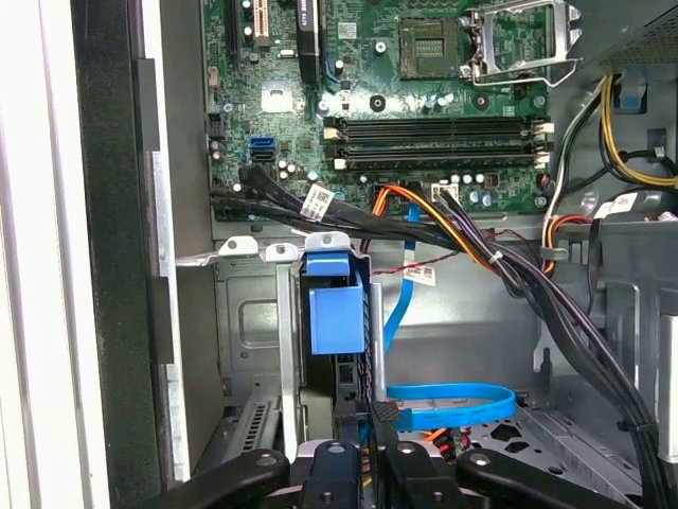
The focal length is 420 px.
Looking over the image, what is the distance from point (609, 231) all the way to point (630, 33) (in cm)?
11.2

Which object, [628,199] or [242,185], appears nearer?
[628,199]

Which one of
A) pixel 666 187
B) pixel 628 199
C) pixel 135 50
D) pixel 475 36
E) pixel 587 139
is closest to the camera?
pixel 135 50

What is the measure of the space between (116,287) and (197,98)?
169 millimetres

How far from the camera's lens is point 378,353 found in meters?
0.177

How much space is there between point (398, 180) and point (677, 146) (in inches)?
8.79

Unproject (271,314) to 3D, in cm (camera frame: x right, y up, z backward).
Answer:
(-4.9, -4.2, -32.0)

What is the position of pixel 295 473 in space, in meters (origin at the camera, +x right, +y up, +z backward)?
(-0.011, -0.056, -0.109)

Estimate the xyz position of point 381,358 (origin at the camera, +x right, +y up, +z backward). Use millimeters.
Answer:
(19, -42, -178)

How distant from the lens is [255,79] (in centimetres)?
29.5

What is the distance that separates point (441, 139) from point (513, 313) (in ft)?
0.484

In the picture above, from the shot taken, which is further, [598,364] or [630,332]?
[630,332]

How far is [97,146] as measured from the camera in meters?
0.141

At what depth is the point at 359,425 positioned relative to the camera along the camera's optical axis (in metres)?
0.172

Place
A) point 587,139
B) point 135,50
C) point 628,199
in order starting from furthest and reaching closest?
point 587,139, point 628,199, point 135,50

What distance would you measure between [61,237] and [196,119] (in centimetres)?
14.5

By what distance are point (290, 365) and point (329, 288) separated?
3.5cm

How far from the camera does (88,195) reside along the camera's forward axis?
0.141 metres

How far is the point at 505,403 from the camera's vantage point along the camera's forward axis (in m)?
0.182

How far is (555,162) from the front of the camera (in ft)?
1.027

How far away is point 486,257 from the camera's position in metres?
0.251

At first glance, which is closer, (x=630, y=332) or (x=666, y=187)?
(x=630, y=332)

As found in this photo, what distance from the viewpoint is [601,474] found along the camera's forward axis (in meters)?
0.219
